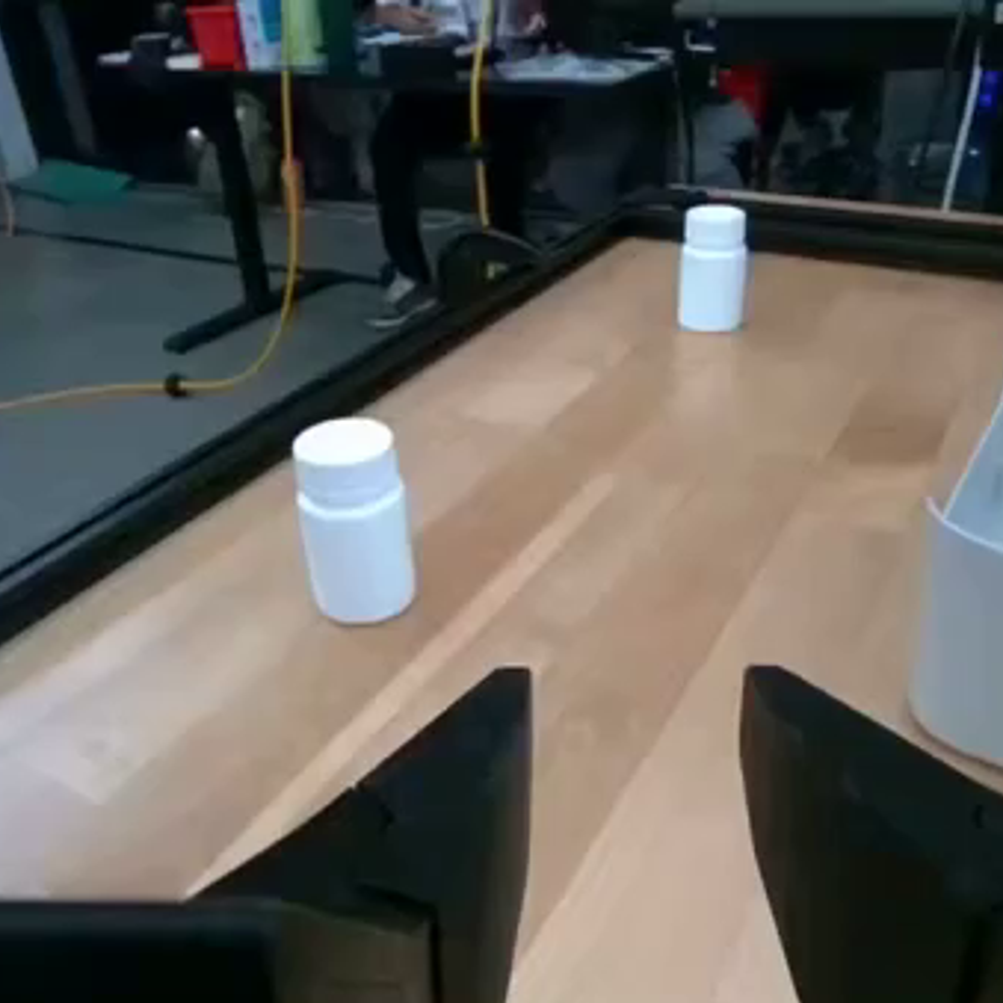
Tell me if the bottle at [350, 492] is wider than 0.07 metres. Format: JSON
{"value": false}
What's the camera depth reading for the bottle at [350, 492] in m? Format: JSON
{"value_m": 0.343}
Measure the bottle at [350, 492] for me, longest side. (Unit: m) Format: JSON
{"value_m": 0.076}
